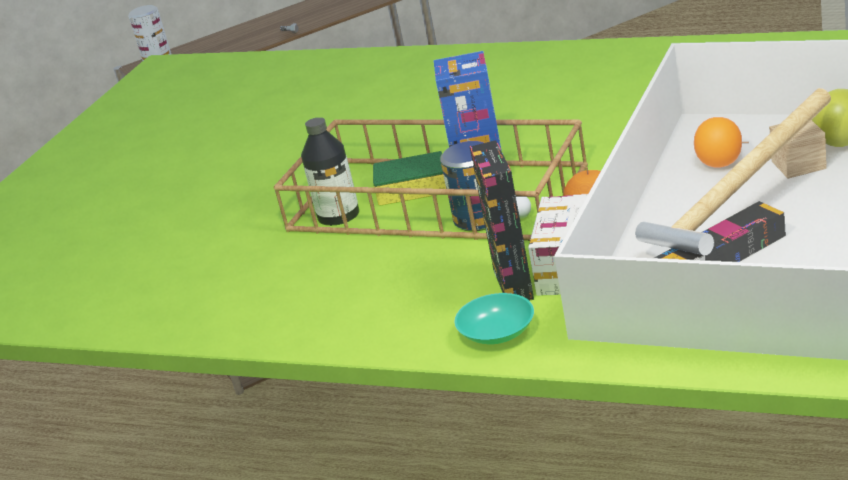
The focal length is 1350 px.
Prompt: Determine the additional camera distance of the sponge at pixel (408,176) over the hammer at pixel (688,224).
Response: about 1.0 feet

Prompt: quick q: the cube at pixel (802,152) under 10 feet from the cam?
Response: yes

Prompt: Tell me how far into the scene the bowl at pixel (494,318) sits, measured from the camera.
Response: about 5.6 feet

Prompt: Find the distance between the surface at (803,199) and the camera.
Response: about 5.9 feet

Prompt: Say whether the surface at (352,397) is located less than 20 feet from the camera that shot this.
Response: yes

Prompt: please estimate depth for the surface at (588,290)
Response: about 5.2 feet

Prompt: What's the camera's distance to the surface at (572,163)?
Response: about 6.4 feet

Prompt: Distance of the surface at (787,209) from the lens?
Response: about 5.9 feet

